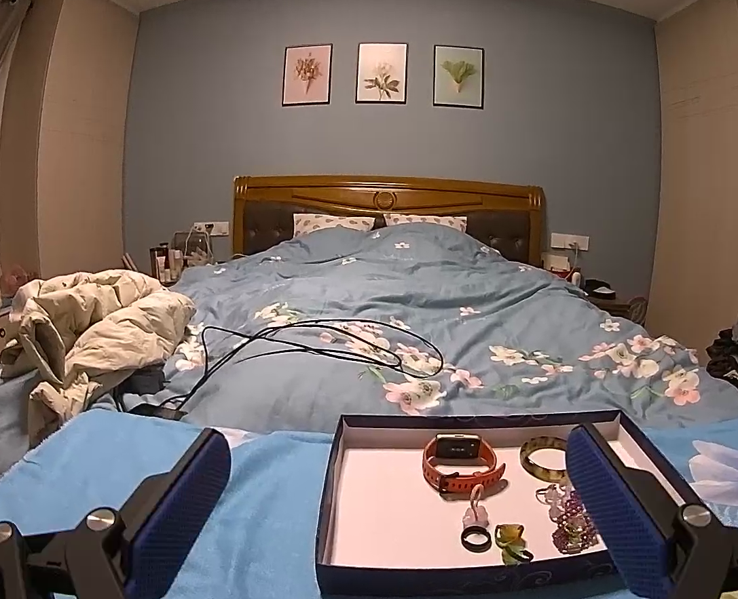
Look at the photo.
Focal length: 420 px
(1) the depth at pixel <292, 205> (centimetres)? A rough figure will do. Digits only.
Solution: 236
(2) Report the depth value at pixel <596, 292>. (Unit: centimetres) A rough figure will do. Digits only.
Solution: 221
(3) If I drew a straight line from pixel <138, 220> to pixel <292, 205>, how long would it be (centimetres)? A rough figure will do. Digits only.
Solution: 119
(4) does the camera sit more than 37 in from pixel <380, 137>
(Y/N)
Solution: Y
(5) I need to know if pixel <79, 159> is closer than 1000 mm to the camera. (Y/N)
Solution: N
